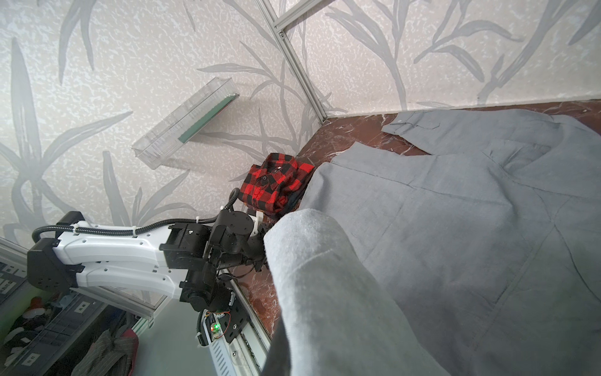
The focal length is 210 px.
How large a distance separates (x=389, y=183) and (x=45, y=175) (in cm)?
90.9

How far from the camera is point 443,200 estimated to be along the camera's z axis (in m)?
0.428

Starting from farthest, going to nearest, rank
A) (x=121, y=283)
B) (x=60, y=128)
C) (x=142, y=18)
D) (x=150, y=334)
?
1. (x=150, y=334)
2. (x=142, y=18)
3. (x=60, y=128)
4. (x=121, y=283)

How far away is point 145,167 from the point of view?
0.686m

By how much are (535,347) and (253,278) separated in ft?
1.742

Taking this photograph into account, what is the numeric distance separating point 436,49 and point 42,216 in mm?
1130

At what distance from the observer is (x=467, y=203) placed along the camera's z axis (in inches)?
15.63

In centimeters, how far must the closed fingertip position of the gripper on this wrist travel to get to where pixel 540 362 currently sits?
35.1

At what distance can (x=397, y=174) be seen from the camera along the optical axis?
0.540 metres

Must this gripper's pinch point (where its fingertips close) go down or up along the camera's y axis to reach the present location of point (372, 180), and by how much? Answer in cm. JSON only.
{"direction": "up", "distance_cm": 7.4}

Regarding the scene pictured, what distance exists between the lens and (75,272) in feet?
1.276

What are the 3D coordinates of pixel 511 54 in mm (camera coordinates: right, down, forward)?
(472, -273, 456)

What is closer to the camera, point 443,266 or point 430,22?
point 443,266

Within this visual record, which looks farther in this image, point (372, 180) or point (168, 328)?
point (168, 328)

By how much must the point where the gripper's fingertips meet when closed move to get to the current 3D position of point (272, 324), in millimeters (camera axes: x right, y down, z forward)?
(-44, 231, 376)

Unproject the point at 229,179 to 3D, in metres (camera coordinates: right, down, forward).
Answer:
(-0.255, -0.038, 0.849)

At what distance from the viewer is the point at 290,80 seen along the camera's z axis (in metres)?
0.908

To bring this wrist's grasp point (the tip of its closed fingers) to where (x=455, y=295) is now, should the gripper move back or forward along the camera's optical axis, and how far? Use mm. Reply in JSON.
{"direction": "forward", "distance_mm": 228}

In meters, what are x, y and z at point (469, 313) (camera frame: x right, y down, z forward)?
(0.253, 0.166, 0.302)

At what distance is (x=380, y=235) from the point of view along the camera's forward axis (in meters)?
0.456

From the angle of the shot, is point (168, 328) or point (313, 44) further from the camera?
point (313, 44)

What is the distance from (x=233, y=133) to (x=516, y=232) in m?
0.806

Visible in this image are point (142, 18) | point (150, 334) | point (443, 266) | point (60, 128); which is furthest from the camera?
point (150, 334)

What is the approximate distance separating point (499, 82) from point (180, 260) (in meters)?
0.794

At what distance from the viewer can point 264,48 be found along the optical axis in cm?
81.9

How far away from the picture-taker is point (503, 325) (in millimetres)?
277

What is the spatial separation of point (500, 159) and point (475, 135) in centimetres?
9.9
